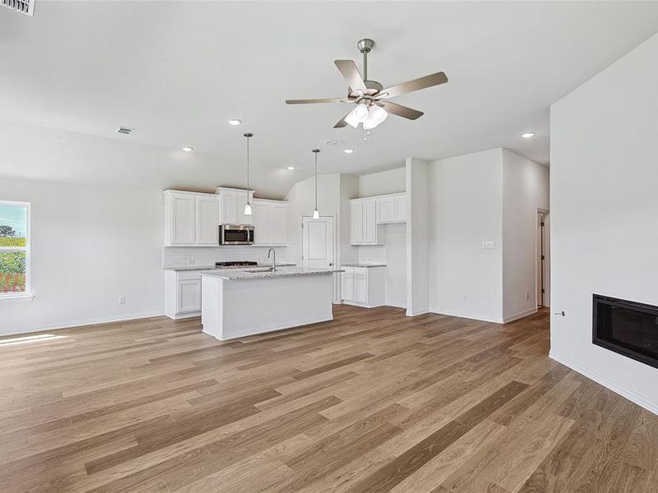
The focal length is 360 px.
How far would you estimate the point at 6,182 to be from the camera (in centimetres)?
527

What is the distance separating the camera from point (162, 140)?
534 cm

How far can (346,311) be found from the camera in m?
7.09

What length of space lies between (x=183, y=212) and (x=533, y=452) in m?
6.29

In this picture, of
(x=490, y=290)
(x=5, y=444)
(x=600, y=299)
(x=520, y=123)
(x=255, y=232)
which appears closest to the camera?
(x=5, y=444)

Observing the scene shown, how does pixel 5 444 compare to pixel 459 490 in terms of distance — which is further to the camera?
pixel 5 444

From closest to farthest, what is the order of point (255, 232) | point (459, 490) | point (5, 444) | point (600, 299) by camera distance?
point (459, 490) → point (5, 444) → point (600, 299) → point (255, 232)

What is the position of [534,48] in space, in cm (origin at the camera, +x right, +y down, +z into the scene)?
(169, -163, 300)

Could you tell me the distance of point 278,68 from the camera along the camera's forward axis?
3229 mm

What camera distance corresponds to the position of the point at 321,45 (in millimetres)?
2862

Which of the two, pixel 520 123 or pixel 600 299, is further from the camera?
pixel 520 123

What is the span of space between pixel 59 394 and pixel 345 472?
2704mm

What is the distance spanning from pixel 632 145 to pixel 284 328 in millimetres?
4636

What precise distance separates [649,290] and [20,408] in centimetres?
519

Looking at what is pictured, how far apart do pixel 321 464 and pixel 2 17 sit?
368 cm

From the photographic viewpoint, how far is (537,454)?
230 centimetres

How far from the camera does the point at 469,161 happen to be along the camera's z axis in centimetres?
634

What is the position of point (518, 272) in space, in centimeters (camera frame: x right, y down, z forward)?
(328, 45, 632)

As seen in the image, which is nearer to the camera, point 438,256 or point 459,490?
point 459,490

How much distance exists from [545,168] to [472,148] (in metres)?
2.35

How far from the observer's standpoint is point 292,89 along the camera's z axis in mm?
3667

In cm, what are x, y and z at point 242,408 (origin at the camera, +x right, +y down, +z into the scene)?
(-71, 133, 290)

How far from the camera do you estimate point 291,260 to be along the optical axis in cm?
849
